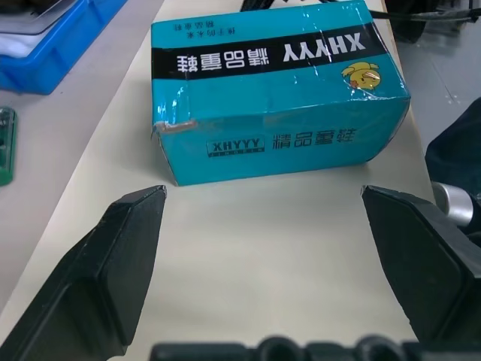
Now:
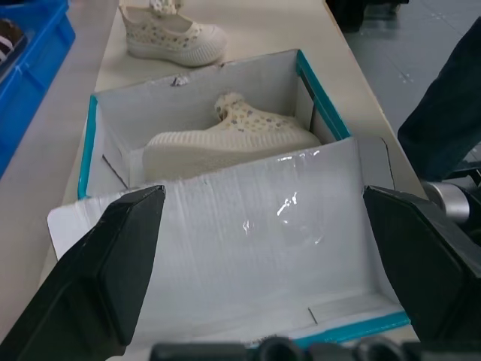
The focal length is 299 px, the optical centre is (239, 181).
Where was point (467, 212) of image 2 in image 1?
[469, 217]
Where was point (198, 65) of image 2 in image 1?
hidden
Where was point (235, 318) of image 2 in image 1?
[229, 239]
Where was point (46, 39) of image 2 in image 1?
out of view
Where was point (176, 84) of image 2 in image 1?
hidden
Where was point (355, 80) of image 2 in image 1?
hidden
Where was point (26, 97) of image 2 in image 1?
[88, 26]
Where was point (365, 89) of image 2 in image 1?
hidden
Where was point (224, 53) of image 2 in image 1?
hidden
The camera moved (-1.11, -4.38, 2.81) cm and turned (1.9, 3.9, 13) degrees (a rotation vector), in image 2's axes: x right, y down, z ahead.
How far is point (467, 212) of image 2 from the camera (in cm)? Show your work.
In image 1: (469, 217)
Lens distortion: small
Without the rotation = (469, 217) rotated by (-1.9, -3.9, -13) degrees = (442, 177)
Parallax in y = 177 - 212 = -35 px
Pixels from centre = 177 - 181 = -4 px
Depth = (focal length * move down - pixels from centre * move ahead) / parallax = (299 * (-4.38) - (-4) * 2.81) / (-35) = (-1309.62 - (-11.24)) / (-35) = -1298.38 / (-35) = 37.1 cm
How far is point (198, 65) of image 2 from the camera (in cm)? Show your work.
In image 1: hidden, so can't triangulate
Depth by eye ≈ 43.8 cm
